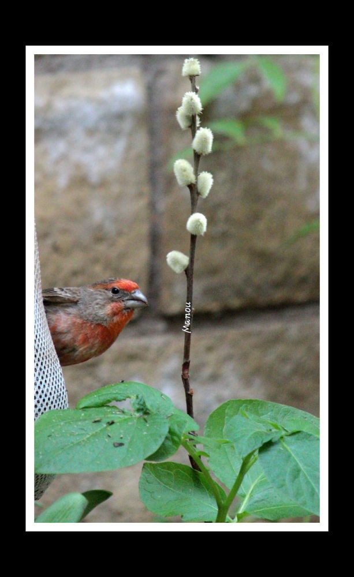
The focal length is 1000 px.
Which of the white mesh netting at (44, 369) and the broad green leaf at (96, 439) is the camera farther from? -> The white mesh netting, I'd say.
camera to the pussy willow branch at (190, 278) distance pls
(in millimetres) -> 535 mm.
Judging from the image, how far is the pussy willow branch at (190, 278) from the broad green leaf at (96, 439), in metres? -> Roughly 0.100 m in a straight line.
